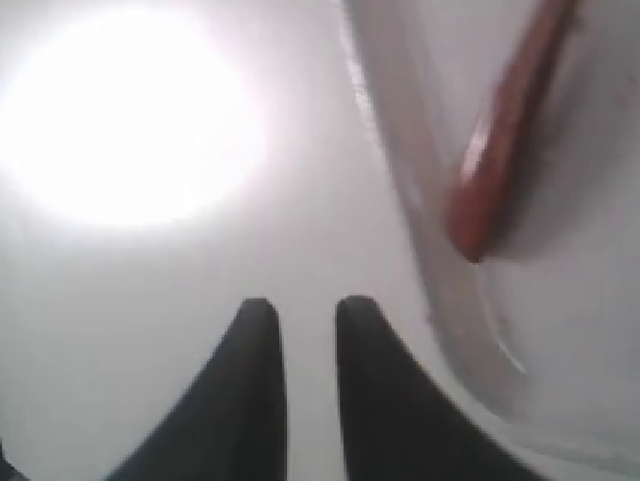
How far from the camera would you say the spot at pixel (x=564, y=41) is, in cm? 17.9 cm
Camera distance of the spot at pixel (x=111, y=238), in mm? 419 mm
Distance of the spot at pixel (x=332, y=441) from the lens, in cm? 29.6 cm
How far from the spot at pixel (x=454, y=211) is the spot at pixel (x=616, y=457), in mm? 74 mm
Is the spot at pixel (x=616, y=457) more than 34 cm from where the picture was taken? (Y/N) N
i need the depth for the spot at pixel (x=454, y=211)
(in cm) 21.4 cm
